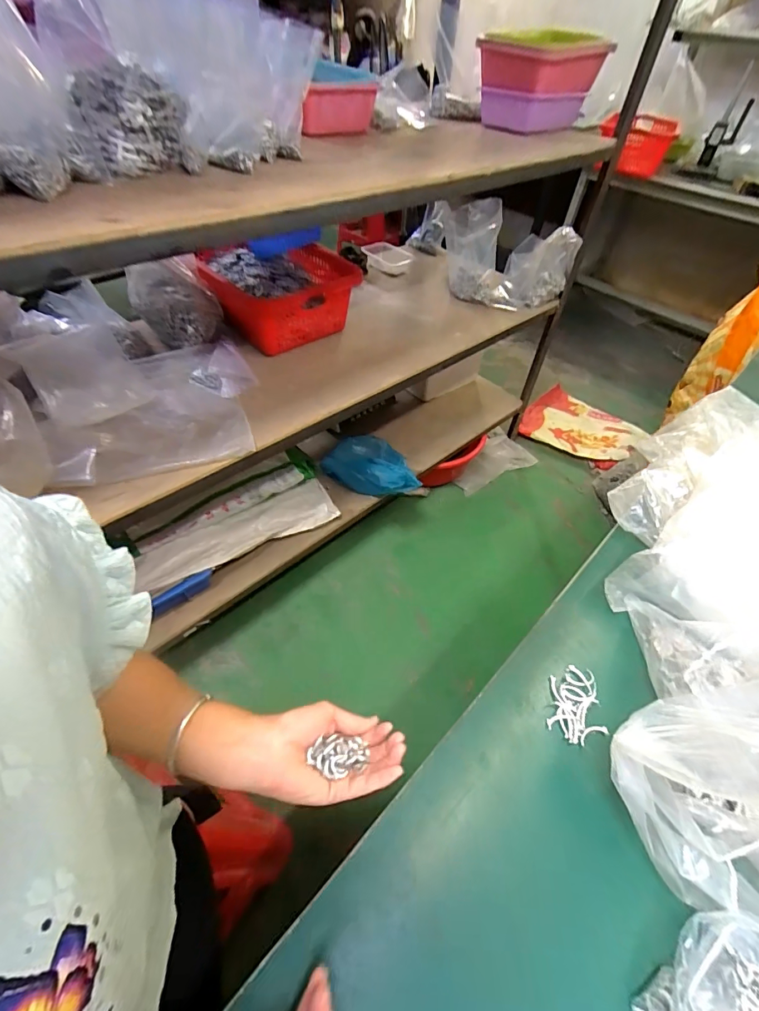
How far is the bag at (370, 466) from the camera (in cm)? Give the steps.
Edge pixels: (338, 442), (415, 493)
True span ≈ 27.8 cm
Span in pixels = √((415 − 338)² + (493 − 442)²) = 92 px
Focal length ≈ 420 px
Depth = focal length × true span / span in pixels = 420 × 27.8 / 92 = 126.9 cm
